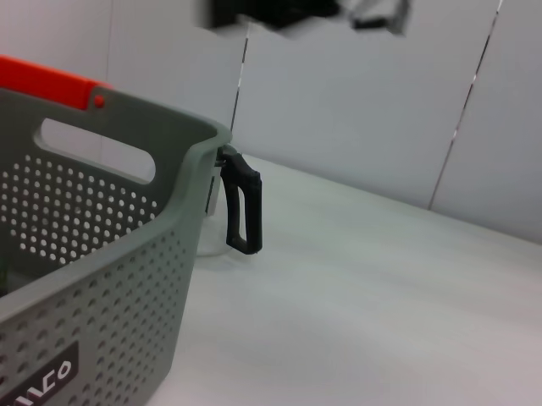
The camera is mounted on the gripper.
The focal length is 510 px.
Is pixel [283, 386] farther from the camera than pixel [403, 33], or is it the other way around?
Pixel [403, 33], by depth.
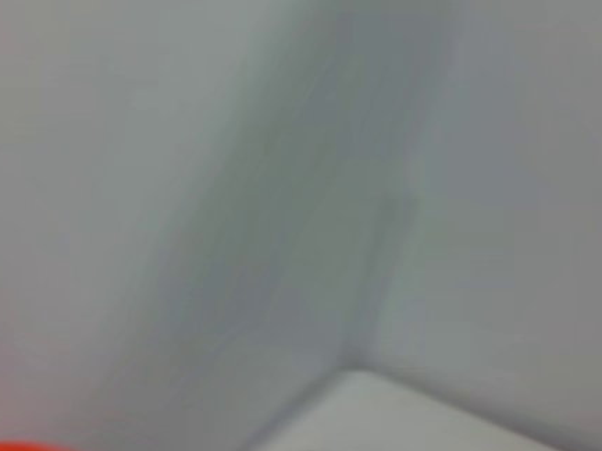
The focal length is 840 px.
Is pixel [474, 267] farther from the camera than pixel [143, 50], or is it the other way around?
Pixel [474, 267], by depth.
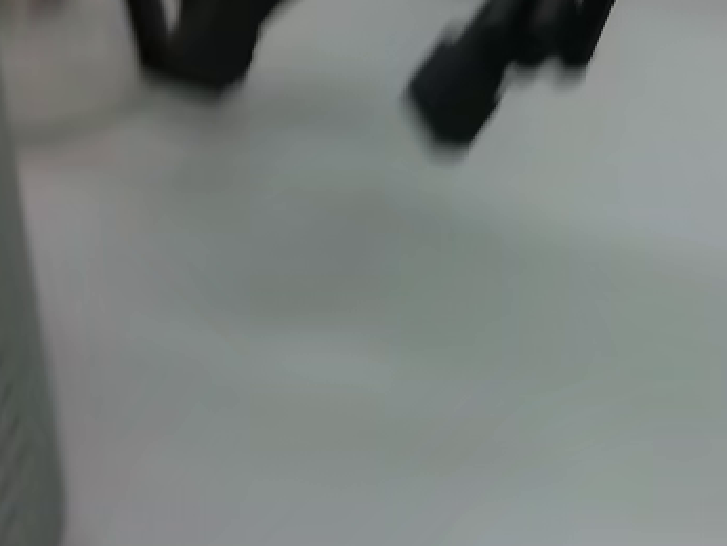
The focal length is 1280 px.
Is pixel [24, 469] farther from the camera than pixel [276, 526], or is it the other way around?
Pixel [276, 526], by depth.
